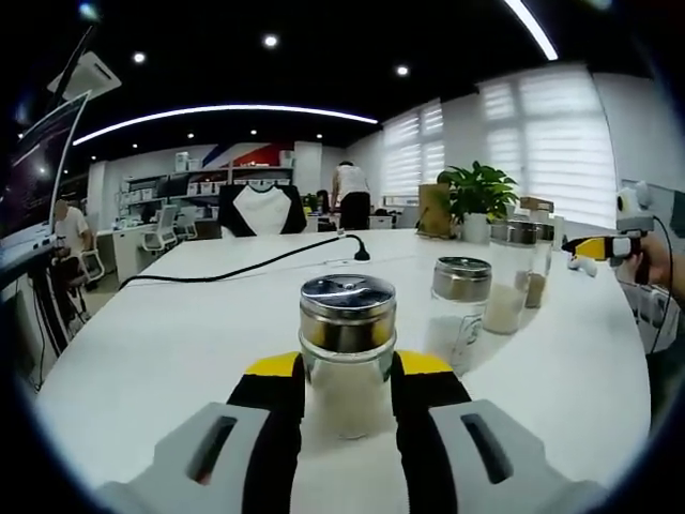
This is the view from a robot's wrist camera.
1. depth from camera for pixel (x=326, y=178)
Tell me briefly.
Measured from the camera, pixel (x=326, y=178) is 17.5 feet away.
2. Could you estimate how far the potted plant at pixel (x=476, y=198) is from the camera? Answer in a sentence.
Looking through the camera, the potted plant at pixel (x=476, y=198) is about 2.7 feet away.
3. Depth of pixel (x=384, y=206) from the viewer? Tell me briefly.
The distance from the camera to pixel (x=384, y=206) is 14.1 feet.
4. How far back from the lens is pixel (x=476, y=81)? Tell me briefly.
Pixel (x=476, y=81) has a depth from the camera of 6.2 feet.
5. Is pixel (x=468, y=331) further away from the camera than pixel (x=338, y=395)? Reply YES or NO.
YES
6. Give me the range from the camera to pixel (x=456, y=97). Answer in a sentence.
The distance from the camera to pixel (x=456, y=97) comes out to 7.5 feet.
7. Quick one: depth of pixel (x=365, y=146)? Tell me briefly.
The camera sees pixel (x=365, y=146) at a depth of 15.2 feet.
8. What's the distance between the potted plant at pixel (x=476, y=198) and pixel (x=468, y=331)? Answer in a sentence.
The straight-line distance between the potted plant at pixel (x=476, y=198) and pixel (x=468, y=331) is 2.8 feet.
